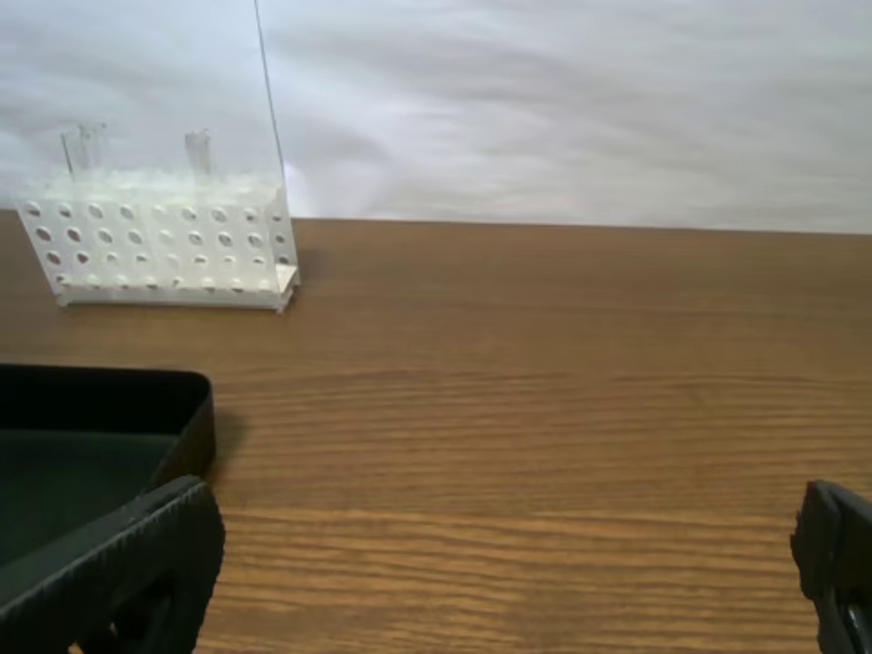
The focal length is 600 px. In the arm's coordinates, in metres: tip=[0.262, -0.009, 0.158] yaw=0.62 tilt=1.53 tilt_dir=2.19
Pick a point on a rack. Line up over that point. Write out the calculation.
Rack: at (160, 237)
Spot straight below the gripper: below the image
Offset right in the image ≈ -0.262 m
Offset up in the image ≈ 0.342 m
Image right, in the arm's axes = (cos(yaw), sin(yaw)) = (cos(0.62), sin(0.62)) = (0.814, 0.581)
Image up, in the arm's axes = (-sin(yaw), cos(yaw)) = (-0.581, 0.814)
Move = offset right · image right + offset up · image up = -0.262 · (0.814, 0.581) + 0.342 · (-0.581, 0.814) = (-0.412, 0.126) m
Target = tip + move = (0.262, -0.009) + (-0.412, 0.126) = (-0.150, 0.117) m
Distance to move = √((-0.412)² + 0.126²) = 0.431 m
Lined up before moving (within 0.02 m)? 0.431 ≥ 0.02, so no
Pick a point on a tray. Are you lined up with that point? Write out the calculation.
Tray: at (64, 445)
Spot straight below the gripper: below the image
Offset right in the image ≈ -0.249 m
Offset up in the image ≈ 0.180 m
Image right, in the arm's axes = (cos(yaw), sin(yaw)) = (cos(0.62), sin(0.62)) = (0.814, 0.581)
Image up, in the arm's axes = (-sin(yaw), cos(yaw)) = (-0.581, 0.814)
Move = offset right · image right + offset up · image up = -0.249 · (0.814, 0.581) + 0.180 · (-0.581, 0.814) = (-0.307, 0.002) m
Target = tip + move = (0.262, -0.009) + (-0.307, 0.002) = (-0.045, -0.007) m
Distance to move = √((-0.307)² + 0.002²) = 0.307 m
Lined up (within 0.02 m)? 0.307 ≥ 0.02, so no
